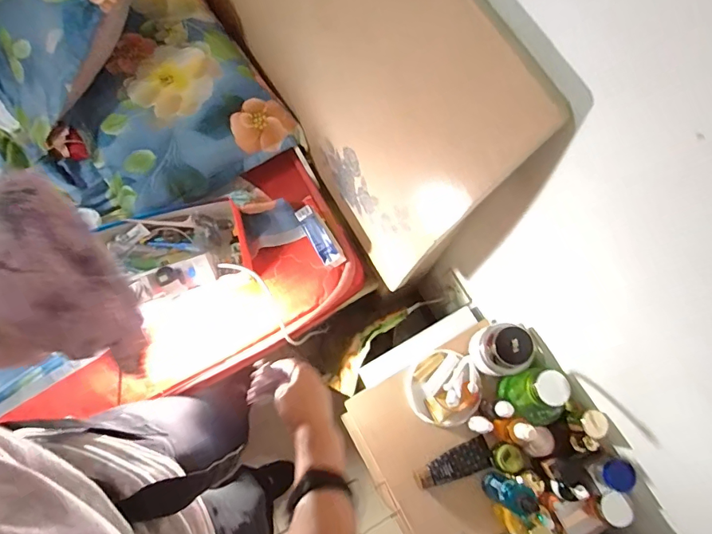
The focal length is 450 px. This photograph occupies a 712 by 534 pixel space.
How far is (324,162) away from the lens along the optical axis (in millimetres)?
920

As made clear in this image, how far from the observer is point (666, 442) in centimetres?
68.8

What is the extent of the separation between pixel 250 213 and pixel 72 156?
17.12 inches

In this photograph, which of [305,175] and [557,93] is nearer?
[557,93]

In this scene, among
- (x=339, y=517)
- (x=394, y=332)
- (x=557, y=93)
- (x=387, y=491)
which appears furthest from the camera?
(x=394, y=332)

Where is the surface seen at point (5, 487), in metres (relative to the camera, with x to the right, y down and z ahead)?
(-0.170, 0.107, 0.215)

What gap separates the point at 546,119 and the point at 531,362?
0.471 meters

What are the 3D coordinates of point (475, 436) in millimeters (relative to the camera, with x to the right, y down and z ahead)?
(238, 337, 887)

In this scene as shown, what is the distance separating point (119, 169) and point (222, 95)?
0.844 feet

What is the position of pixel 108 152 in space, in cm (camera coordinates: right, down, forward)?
(-50.5, -23.3, 91.1)

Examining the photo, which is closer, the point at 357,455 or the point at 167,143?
the point at 167,143

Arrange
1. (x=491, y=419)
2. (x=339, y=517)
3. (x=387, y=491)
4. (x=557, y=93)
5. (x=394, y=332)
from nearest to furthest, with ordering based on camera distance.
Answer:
(x=339, y=517) → (x=557, y=93) → (x=491, y=419) → (x=387, y=491) → (x=394, y=332)

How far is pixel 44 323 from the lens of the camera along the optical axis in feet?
0.635

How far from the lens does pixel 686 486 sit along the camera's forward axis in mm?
682

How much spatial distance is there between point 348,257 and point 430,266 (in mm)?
213

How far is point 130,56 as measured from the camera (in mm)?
951

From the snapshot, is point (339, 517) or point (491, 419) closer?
point (339, 517)

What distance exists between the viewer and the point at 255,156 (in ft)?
3.066

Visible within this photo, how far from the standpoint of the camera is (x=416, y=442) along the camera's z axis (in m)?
0.967

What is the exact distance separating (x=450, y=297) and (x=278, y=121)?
0.579m

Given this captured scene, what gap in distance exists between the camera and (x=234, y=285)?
2.796 feet

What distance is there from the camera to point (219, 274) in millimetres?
854

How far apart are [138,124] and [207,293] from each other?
0.380 m
